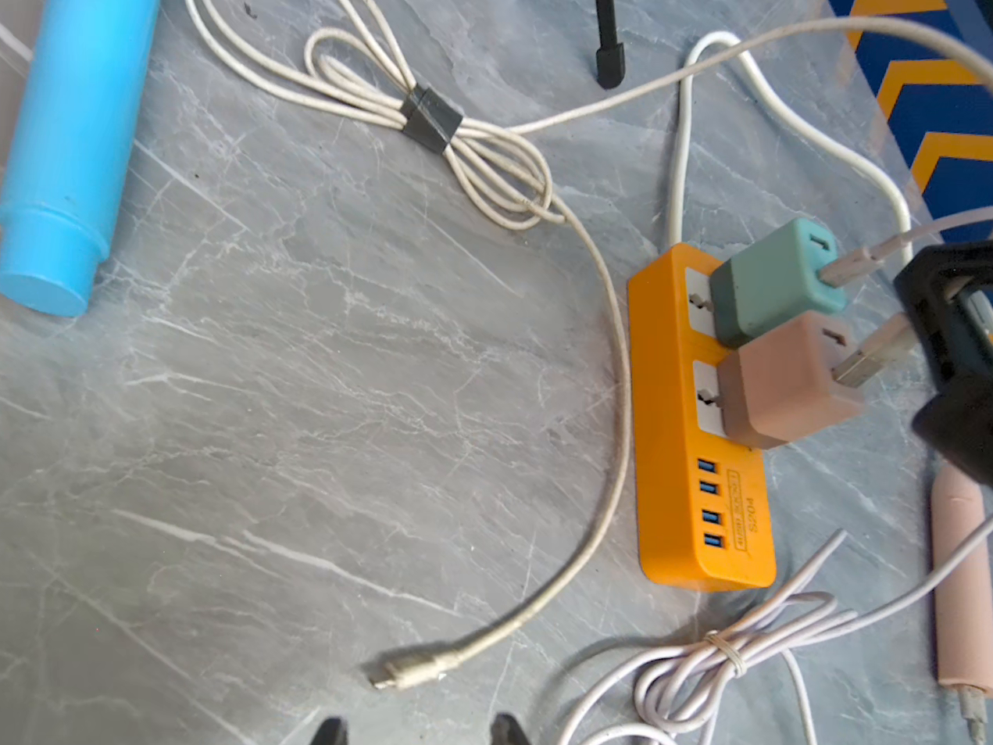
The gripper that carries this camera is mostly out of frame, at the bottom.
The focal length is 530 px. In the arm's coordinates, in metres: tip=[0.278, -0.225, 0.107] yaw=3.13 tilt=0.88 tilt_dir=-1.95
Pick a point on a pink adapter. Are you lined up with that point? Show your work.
Pink adapter: at (794, 383)
Spot straight below the gripper: (311, 695)
Gap right in the picture: about 0.179 m
Gap up in the picture: about 0.110 m
Picture right, in the arm's axes = (cos(yaw), sin(yaw)) = (cos(3.13), sin(3.13)) = (-1.000, 0.012)
Picture up, in the arm's axes = (-sin(yaw), cos(yaw)) = (-0.012, -1.000)
Move = gap right * picture right + gap up * picture up = 0.179 * (-1.000, 0.012) + 0.110 * (-0.012, -1.000) = (-0.180, -0.108) m
New position = tip + move = (0.278, -0.225) + (-0.180, -0.108) = (0.098, -0.333) m
Length of the move = sqrt((-0.180)^2 + (-0.108)^2) = 0.210 m
Lined up (within 0.02 m)? 0.210 >= 0.02, so no
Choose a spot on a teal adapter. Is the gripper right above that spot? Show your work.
Teal adapter: at (776, 282)
Spot straight below the gripper: (311, 695)
Gap right in the picture: about 0.182 m
Gap up in the picture: about 0.157 m
Picture right, in the arm's axes = (cos(yaw), sin(yaw)) = (cos(3.13), sin(3.13)) = (-1.000, 0.012)
Picture up, in the arm's axes = (-sin(yaw), cos(yaw)) = (-0.012, -1.000)
Move = gap right * picture right + gap up * picture up = 0.182 * (-1.000, 0.012) + 0.157 * (-0.012, -1.000) = (-0.184, -0.155) m
New position = tip + move = (0.278, -0.225) + (-0.184, -0.155) = (0.094, -0.380) m
Length of the move = sqrt((-0.184)^2 + (-0.155)^2) = 0.241 m
Lined up (within 0.02 m)? 0.241 >= 0.02, so no
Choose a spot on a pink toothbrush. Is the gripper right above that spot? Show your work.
Pink toothbrush: at (967, 589)
Spot straight below the gripper: (311, 695)
Gap right in the picture: about 0.378 m
Gap up in the picture: about 0.042 m
Picture right, in the arm's axes = (cos(yaw), sin(yaw)) = (cos(3.13), sin(3.13)) = (-1.000, 0.012)
Picture up, in the arm's axes = (-sin(yaw), cos(yaw)) = (-0.012, -1.000)
Move = gap right * picture right + gap up * picture up = 0.378 * (-1.000, 0.012) + 0.042 * (-0.012, -1.000) = (-0.379, -0.037) m
New position = tip + move = (0.278, -0.225) + (-0.379, -0.037) = (-0.101, -0.262) m
Length of the move = sqrt((-0.379)^2 + (-0.037)^2) = 0.381 m
Lined up (within 0.02 m)? 0.381 >= 0.02, so no
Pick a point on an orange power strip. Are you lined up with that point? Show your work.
Orange power strip: at (686, 515)
Spot straight below the gripper: (311, 695)
Gap right in the picture: about 0.150 m
Gap up in the picture: about 0.064 m
Picture right, in the arm's axes = (cos(yaw), sin(yaw)) = (cos(3.13), sin(3.13)) = (-1.000, 0.012)
Picture up, in the arm's axes = (-sin(yaw), cos(yaw)) = (-0.012, -1.000)
Move = gap right * picture right + gap up * picture up = 0.150 * (-1.000, 0.012) + 0.064 * (-0.012, -1.000) = (-0.151, -0.062) m
New position = tip + move = (0.278, -0.225) + (-0.151, -0.062) = (0.127, -0.287) m
Length of the move = sqrt((-0.151)^2 + (-0.062)^2) = 0.163 m
Lined up (within 0.02 m)? 0.163 >= 0.02, so no
